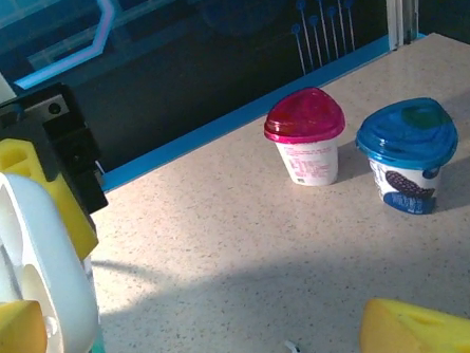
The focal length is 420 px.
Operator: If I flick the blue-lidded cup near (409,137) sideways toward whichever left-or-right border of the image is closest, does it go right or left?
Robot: right
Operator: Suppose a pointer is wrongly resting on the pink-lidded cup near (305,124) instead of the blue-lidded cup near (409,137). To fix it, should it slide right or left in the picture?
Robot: right
